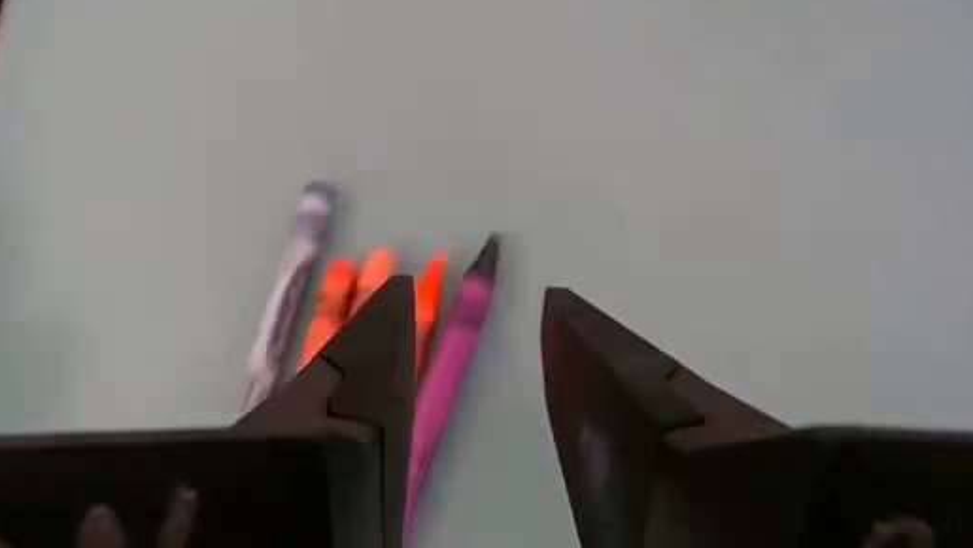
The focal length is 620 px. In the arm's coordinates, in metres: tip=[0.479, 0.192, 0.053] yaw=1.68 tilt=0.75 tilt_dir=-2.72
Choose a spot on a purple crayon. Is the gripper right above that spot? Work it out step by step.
Purple crayon: at (452, 354)
Where the gripper would land: (515, 343)
Gap right in the picture ≈ -0.013 m
Gap up in the picture ≈ -0.004 m
Picture right, in the arm's axes = (cos(yaw), sin(yaw)) = (cos(1.68), sin(1.68)) = (-0.109, 0.994)
Picture up, in the arm's axes = (-sin(yaw), cos(yaw)) = (-0.994, -0.109)
Move = gap right · picture right + gap up · picture up = -0.013 · (-0.109, 0.994) + (-0.004) · (-0.994, -0.109) = (0.005, -0.012) m
Target = tip + move = (0.479, 0.192) + (0.005, -0.012) = (0.484, 0.180) m
Distance to move = √(0.005² + (-0.012)²) = 0.013 m
Lined up (within 0.02 m)? 0.013 < 0.02, so yes
